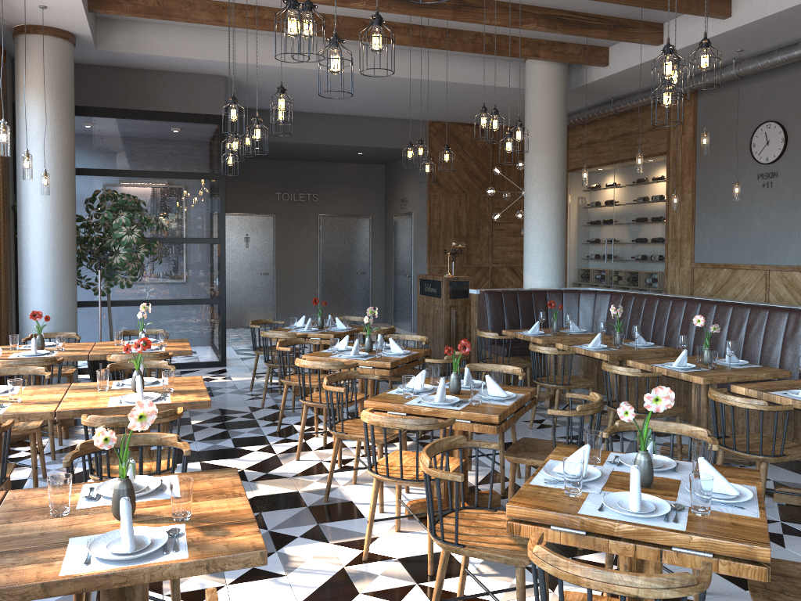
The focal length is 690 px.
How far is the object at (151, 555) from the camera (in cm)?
213.8
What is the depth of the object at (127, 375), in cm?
470.6
